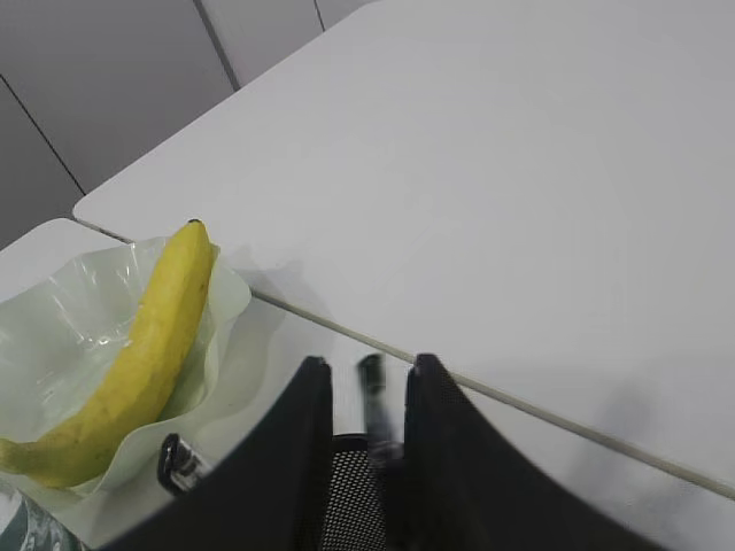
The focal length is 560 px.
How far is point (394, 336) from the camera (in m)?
0.376
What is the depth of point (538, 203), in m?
0.443
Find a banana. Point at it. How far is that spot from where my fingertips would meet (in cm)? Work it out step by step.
Where the fingertips would meet: at (364, 372), depth ≈ 12.1 cm
Banana: at (151, 346), depth ≈ 36.7 cm
Ahead = object depth - fingertip depth = 36.7 - 12.1 = 24.6 cm
Right of the fingertips ≈ -14.1 cm
Down from the fingertips ≈ 3.4 cm
Straight-line distance = sqrt(ahead^2 + right^2 + down^2) = sqrt(24.6^2 + (-14.1)^2 + 3.4^2) = 28.6 cm
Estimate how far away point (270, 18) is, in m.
1.177
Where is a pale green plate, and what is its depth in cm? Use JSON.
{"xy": [57, 323], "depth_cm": 43.1}
